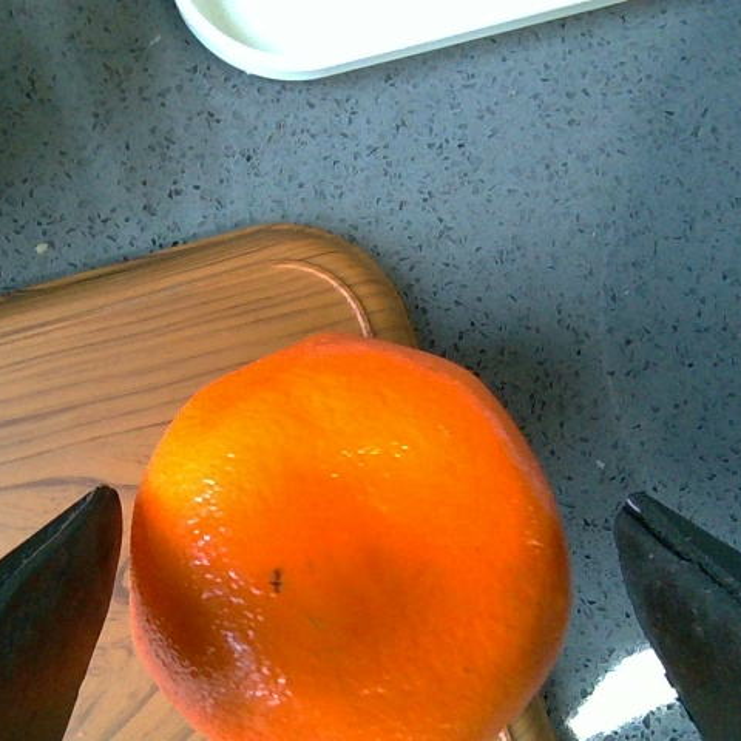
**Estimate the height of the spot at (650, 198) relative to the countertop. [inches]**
Its height is 0.0 inches.

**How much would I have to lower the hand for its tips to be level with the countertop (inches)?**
The drop is 2.4 inches.

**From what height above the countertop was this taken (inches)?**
It's 6.4 inches up.

